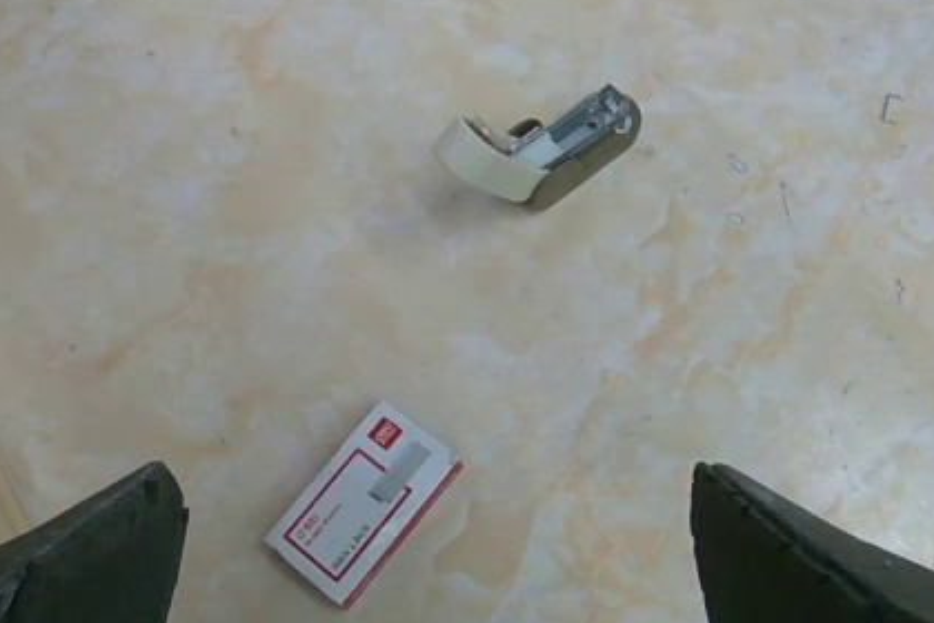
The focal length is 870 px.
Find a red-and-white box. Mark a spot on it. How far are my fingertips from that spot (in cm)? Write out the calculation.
Where the fingertips would meet: at (437, 489), depth ≈ 14.9 cm
Red-and-white box: at (388, 475), depth ≈ 31.8 cm
Ahead = object depth − fingertip depth = 31.8 − 14.9 = 16.9 cm
Right of the fingertips ≈ -1.7 cm
Down from the fingertips ≈ 1.6 cm
Total distance = √(ahead² + right² + down²) = √(16.9² + (-1.7)² + 1.6²) = 17.1 cm
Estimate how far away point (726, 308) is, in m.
0.341
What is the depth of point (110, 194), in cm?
37.6
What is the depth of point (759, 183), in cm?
35.6
